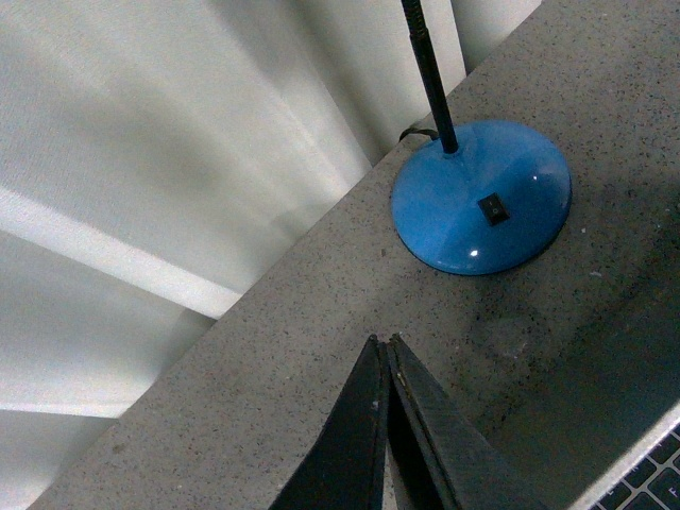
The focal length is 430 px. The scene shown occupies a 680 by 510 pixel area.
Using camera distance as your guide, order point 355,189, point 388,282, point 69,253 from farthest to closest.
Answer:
point 355,189
point 388,282
point 69,253

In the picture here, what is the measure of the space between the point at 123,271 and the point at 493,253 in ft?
0.90

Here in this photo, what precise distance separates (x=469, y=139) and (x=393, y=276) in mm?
127

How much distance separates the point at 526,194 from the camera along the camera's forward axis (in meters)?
0.31

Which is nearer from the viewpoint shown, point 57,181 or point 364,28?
point 57,181

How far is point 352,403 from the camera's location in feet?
0.24

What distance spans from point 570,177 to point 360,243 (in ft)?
0.57

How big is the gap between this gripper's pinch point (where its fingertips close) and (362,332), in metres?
0.25

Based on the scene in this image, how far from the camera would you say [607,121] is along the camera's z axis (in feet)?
1.09

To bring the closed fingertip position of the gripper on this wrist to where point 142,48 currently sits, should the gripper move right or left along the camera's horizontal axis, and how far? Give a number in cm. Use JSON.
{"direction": "left", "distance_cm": 12.8}

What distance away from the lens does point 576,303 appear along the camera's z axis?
288mm

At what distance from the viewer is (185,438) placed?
1.227ft

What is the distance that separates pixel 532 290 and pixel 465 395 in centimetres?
8.9

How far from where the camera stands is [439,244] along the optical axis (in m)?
0.33

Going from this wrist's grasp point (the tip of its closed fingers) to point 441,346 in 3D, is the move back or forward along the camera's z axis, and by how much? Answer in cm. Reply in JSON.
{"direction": "forward", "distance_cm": 21.2}

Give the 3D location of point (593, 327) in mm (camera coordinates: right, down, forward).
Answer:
(167, 44, 277)

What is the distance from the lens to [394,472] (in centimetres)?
8.7

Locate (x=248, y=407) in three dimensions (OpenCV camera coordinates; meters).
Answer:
(-0.078, 0.124, 0.360)

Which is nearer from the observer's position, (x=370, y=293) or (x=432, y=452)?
(x=432, y=452)

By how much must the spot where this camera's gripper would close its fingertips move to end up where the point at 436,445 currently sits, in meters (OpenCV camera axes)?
(0.006, 0.008, -0.035)

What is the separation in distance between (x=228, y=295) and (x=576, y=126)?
0.33 m

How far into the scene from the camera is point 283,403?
1.145 feet

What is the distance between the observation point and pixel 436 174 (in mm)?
345

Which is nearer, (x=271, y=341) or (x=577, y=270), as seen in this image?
(x=577, y=270)

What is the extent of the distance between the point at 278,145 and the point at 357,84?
0.323ft

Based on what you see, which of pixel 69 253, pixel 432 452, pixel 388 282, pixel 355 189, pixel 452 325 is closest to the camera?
pixel 432 452

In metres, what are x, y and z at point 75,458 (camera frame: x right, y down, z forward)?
(-0.267, 0.199, 0.425)
